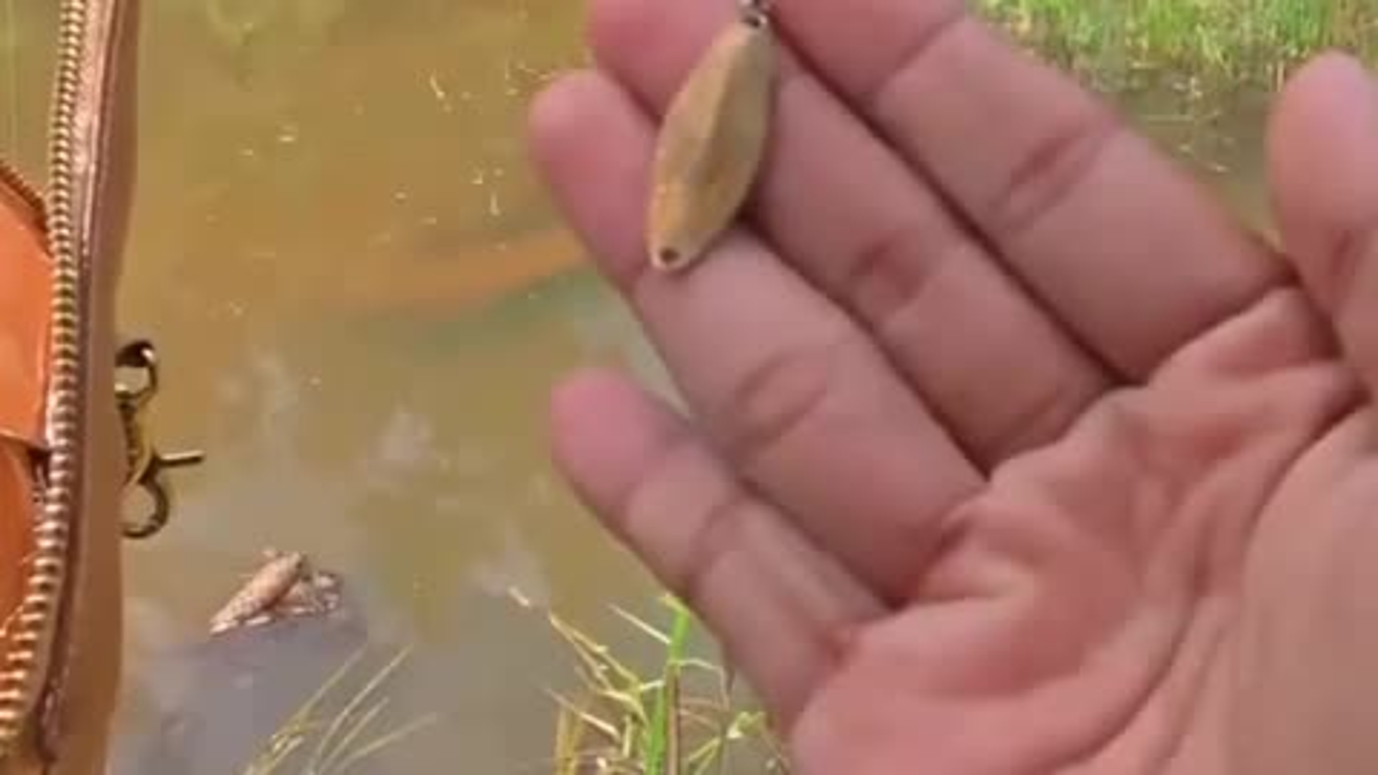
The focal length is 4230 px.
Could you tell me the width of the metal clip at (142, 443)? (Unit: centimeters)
1.5 cm
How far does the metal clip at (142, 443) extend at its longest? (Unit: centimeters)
3.6 cm
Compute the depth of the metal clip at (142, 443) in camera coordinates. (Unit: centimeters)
78.6 cm
